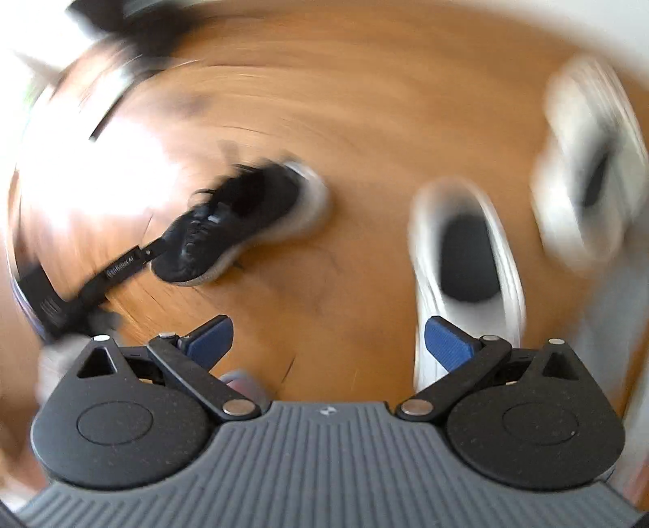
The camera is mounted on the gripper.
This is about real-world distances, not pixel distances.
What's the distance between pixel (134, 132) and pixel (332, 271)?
The distance is about 0.551m.
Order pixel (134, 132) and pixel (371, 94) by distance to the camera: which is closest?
That would be pixel (371, 94).
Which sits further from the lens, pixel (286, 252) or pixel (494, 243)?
Probably pixel (286, 252).
